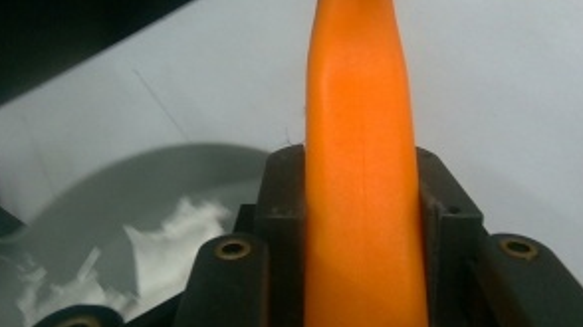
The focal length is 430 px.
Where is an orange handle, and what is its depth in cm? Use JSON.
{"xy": [365, 274], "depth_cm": 7.8}
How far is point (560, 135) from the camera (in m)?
0.236
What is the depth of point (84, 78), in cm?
35.4
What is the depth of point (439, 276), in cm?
7.8
